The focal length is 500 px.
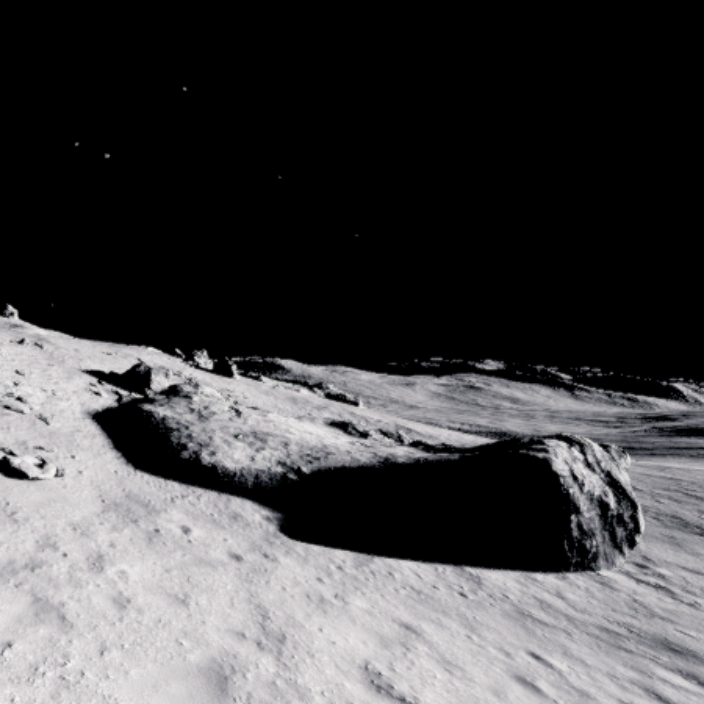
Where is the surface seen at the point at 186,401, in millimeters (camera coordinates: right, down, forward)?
(-9050, 2756, 26166)

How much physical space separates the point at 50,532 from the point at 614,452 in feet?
88.0

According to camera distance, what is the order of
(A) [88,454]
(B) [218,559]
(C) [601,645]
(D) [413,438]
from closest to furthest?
(B) [218,559]
(C) [601,645]
(A) [88,454]
(D) [413,438]

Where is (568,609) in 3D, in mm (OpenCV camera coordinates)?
(6241, 7644, 15624)

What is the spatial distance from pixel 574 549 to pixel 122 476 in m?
17.4

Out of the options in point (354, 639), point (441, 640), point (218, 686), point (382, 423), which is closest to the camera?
point (218, 686)

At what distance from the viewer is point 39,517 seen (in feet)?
33.9

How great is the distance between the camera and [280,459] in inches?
808

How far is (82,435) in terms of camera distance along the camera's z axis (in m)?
18.5

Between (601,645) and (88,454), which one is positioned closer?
(601,645)

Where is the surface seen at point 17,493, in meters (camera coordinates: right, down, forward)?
(-8.10, 3.46, 11.24)

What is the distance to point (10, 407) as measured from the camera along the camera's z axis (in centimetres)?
1776

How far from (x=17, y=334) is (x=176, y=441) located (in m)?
26.9

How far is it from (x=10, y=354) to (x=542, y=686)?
2813 cm

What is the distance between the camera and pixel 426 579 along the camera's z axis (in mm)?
15014

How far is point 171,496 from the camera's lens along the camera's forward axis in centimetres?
1539

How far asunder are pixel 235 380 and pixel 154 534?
52.4 m

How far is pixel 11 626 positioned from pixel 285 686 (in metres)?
3.83

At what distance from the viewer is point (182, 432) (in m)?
20.6

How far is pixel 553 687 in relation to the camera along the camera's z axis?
9662 mm

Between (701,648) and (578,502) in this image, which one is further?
(578,502)

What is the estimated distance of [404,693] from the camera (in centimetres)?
781
